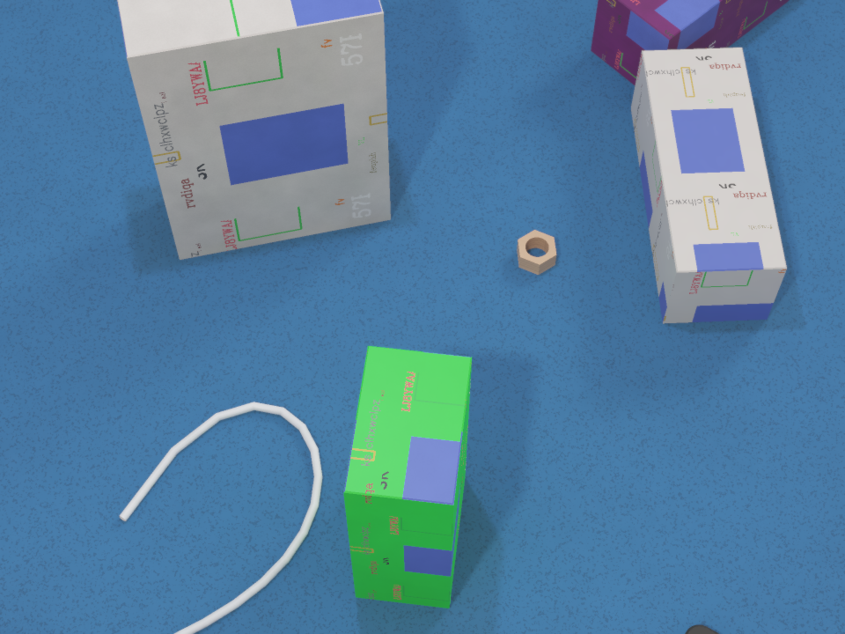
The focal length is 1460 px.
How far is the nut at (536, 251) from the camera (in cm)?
108.7
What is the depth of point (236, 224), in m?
1.018
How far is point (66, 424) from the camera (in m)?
0.973
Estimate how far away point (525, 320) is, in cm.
101.5
